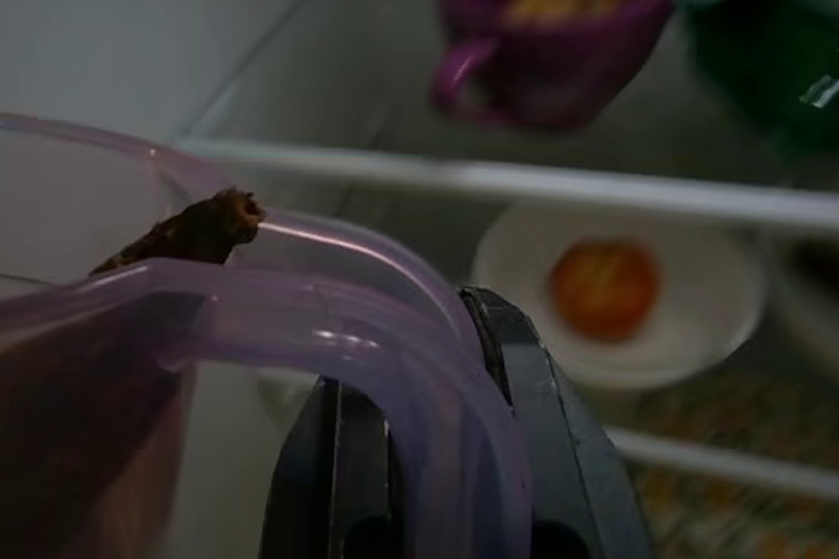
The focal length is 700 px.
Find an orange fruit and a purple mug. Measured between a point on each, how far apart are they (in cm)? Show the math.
Orange fruit: at (608, 287), depth ≈ 38.9 cm
Purple mug: at (556, 23), depth ≈ 25.4 cm
Difference across the image ≈ 13.3 cm
Depth difference = 38.9 − 25.4 = 13.5 cm
Straight-line distance = √(difference across the image² + depth difference²) = √(13.3² + 13.5²) = 19.0 cm
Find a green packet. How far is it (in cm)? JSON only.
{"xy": [814, 48], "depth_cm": 25.5}
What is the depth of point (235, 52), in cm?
38.4
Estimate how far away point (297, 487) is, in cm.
7.0
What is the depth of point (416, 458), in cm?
7.0
